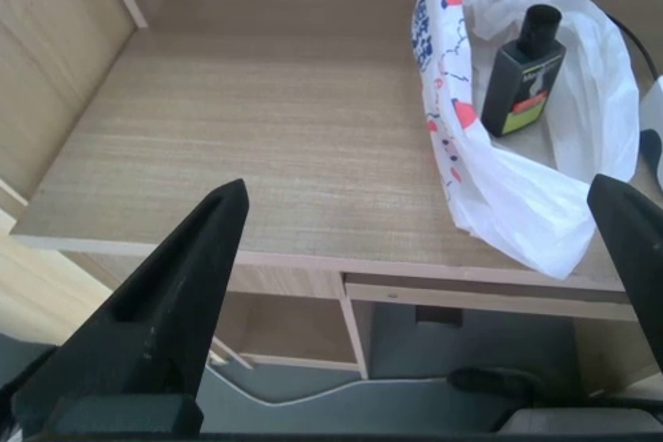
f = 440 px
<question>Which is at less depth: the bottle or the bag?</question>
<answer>The bag.</answer>
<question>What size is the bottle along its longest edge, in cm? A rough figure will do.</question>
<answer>12 cm.</answer>
